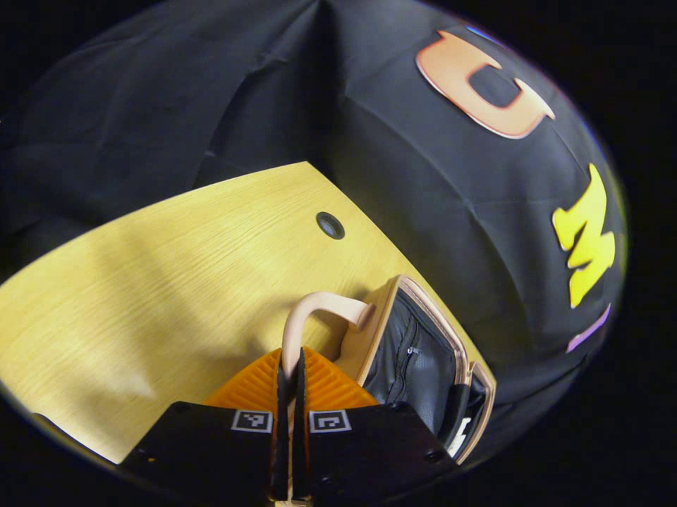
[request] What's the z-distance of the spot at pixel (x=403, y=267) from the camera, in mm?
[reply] 446 mm
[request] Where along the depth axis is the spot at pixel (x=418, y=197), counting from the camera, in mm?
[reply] 426 mm
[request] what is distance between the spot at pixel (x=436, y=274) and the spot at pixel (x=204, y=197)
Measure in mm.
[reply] 487 mm
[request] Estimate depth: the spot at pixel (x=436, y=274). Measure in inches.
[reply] 19.4 in
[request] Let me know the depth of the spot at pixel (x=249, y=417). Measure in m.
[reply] 0.055 m
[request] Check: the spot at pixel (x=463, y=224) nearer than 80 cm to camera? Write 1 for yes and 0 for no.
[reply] 1
